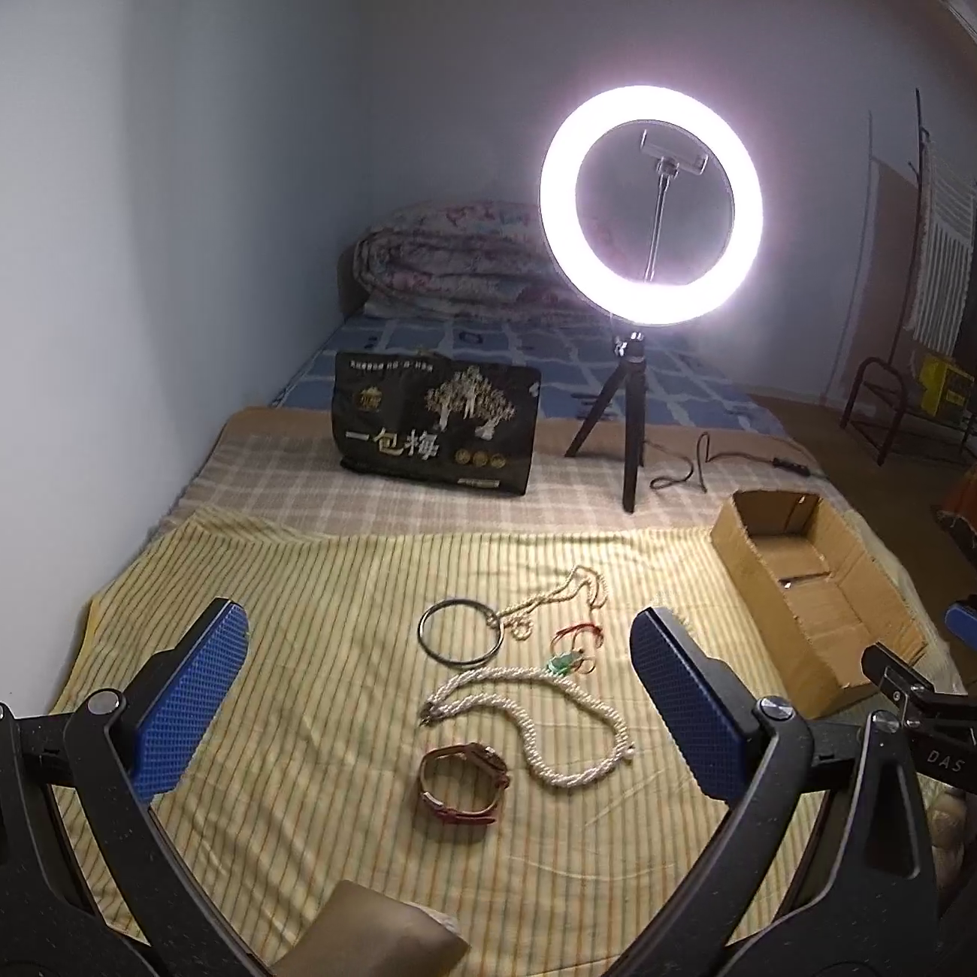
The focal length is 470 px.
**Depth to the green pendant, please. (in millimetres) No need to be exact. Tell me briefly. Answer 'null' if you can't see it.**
Looking through the camera, the green pendant is about 338 mm away.

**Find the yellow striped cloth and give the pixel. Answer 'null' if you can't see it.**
[321, 602]

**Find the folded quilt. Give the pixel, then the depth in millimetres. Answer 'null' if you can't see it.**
[456, 260], 1114 mm

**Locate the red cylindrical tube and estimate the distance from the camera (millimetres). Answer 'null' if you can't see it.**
null

